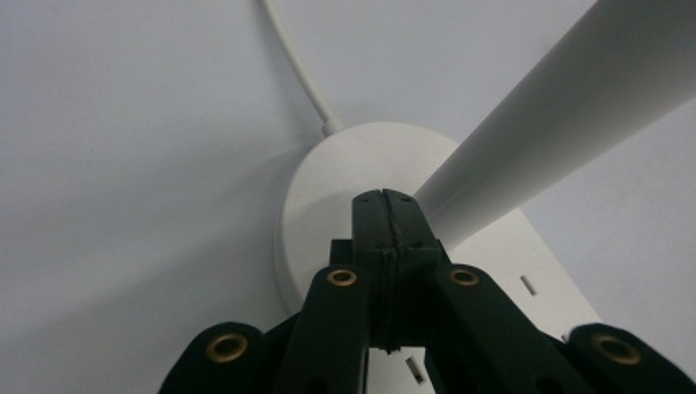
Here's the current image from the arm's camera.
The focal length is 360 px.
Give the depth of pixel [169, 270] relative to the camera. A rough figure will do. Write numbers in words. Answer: thirteen centimetres
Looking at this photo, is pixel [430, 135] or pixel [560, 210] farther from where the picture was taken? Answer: pixel [560, 210]
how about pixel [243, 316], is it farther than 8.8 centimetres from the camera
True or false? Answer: true
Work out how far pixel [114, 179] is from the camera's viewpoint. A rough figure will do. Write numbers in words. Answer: fourteen centimetres
